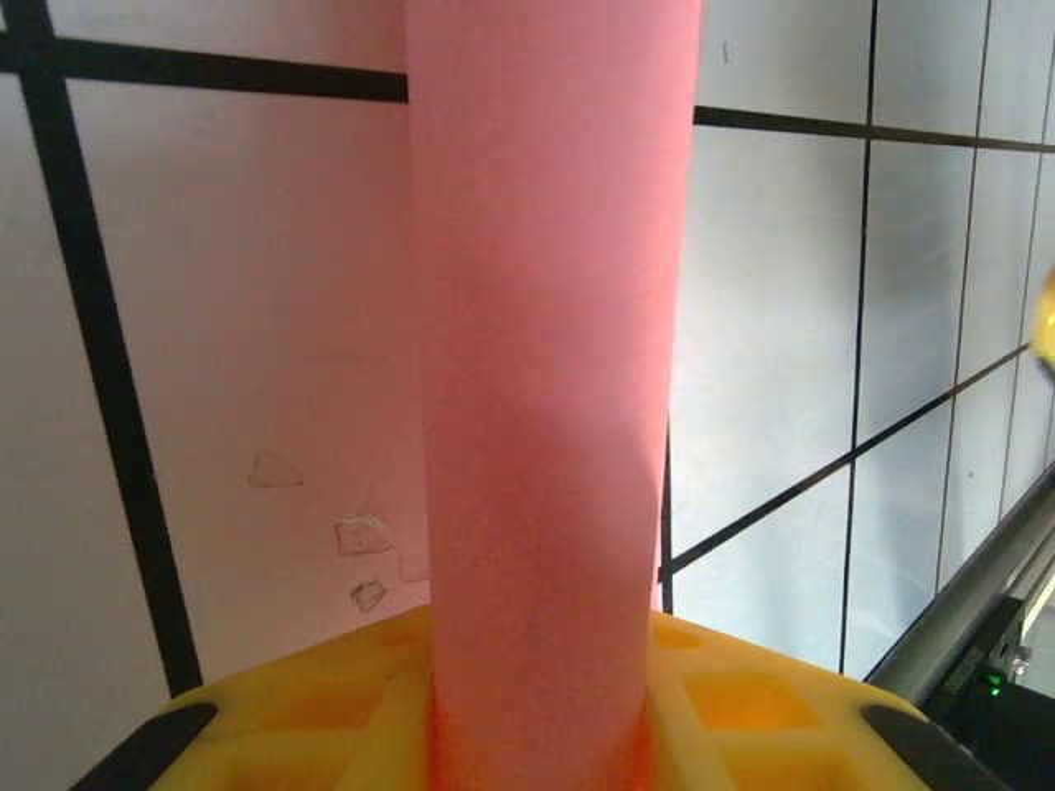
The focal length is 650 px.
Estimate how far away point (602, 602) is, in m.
0.06
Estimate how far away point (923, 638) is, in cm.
29.6
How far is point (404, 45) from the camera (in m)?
0.09
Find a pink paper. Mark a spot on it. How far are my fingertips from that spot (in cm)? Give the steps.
Where the fingertips would meet: pixel (534, 636), depth: about 9.4 cm
Pink paper: pixel (551, 107), depth: about 5.0 cm
Ahead = object depth - fingertip depth = 5.0 - 9.4 = -4.4 cm
Right of the fingertips: about 0.1 cm
Down from the fingertips: about -5.6 cm
Distance = sqrt(ahead^2 + right^2 + down^2) = sqrt((-4.4)^2 + 0.1^2 + (-5.6)^2) = 7.1 cm
